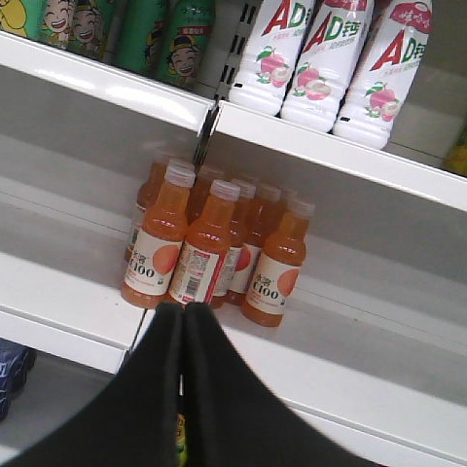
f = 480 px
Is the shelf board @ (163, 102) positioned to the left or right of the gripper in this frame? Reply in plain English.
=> To bring the tool in line with the shelf board @ (163, 102), nudge it left.
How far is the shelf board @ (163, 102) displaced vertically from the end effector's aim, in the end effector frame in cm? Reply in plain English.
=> The TCP, moving up or down in the tool frame to center on the shelf board @ (163, 102), needs to go 0.7 cm up.
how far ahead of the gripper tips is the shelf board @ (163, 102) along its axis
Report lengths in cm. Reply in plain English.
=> Only counting the approach direction, the shelf board @ (163, 102) is forward of the fingertip plane by 38.6 cm.
